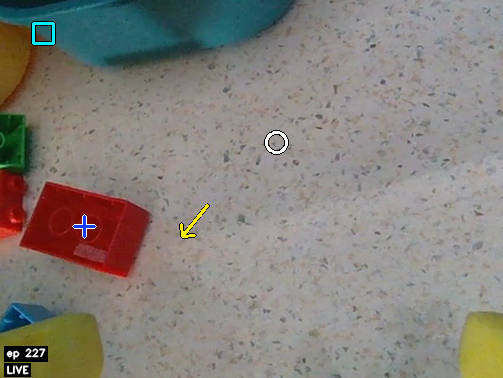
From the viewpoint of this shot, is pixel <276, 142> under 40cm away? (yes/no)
Yes
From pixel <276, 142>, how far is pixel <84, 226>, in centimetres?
9.4cm
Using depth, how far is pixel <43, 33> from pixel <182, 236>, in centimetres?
11.5cm
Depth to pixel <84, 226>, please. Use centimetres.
21.7cm
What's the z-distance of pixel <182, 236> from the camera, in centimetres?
22.5cm
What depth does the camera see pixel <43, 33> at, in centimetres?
22.3cm
